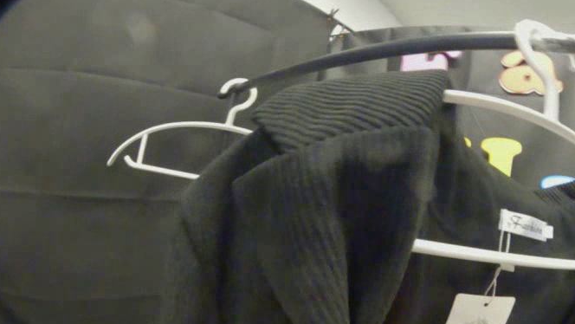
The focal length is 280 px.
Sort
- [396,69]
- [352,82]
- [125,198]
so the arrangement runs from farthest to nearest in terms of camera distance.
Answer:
[396,69], [125,198], [352,82]

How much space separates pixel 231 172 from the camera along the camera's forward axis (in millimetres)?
132

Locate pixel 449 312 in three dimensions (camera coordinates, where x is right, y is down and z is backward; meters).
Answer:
(0.104, 0.111, -0.134)

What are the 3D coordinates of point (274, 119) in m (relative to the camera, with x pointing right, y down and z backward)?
(-0.006, -0.021, -0.119)

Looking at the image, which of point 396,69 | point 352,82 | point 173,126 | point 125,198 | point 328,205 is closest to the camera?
point 328,205

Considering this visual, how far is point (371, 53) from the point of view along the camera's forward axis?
260 mm

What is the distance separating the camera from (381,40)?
3.880ft

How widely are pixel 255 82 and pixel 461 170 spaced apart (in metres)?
0.36

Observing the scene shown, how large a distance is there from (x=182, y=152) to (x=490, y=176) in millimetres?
896

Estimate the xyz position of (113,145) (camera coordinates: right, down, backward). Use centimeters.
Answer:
(-55.3, -8.2, -74.9)

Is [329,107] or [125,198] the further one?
[125,198]

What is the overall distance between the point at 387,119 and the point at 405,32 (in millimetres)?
1324

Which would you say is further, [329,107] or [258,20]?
[258,20]

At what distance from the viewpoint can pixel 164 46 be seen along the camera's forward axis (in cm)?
85.1

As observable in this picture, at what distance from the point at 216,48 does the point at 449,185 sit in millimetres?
1059

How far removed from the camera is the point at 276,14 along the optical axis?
3.785 ft

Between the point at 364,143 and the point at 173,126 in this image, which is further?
the point at 173,126

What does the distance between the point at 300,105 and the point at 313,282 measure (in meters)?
0.09

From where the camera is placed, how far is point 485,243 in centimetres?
13.6

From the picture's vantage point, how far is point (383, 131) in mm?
102

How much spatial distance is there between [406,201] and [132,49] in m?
1.02

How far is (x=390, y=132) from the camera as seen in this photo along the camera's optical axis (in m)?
0.10

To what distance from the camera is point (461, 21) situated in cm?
226.1
